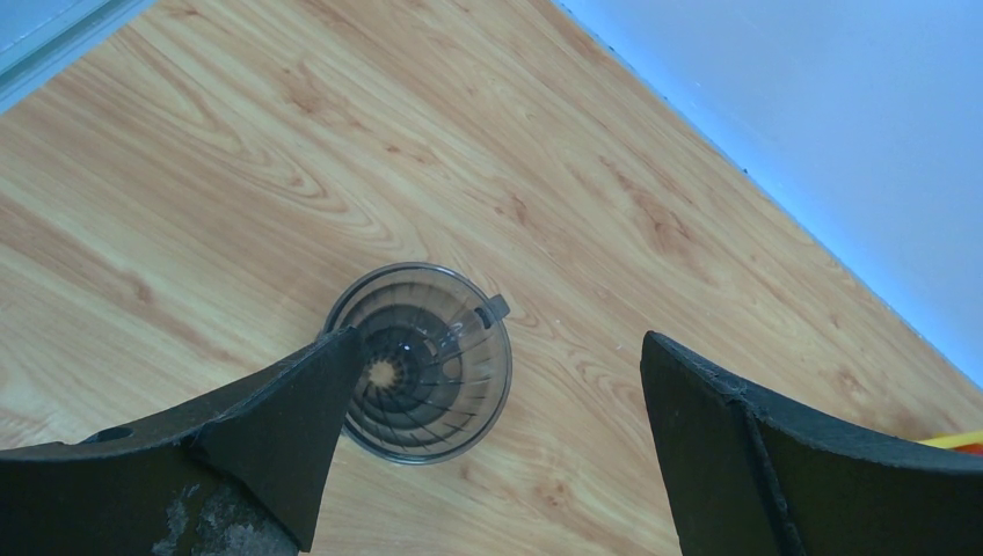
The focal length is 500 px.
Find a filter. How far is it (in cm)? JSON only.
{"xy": [431, 390], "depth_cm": 30.9}
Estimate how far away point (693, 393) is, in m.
0.108
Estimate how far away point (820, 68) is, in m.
0.493
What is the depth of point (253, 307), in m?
0.306
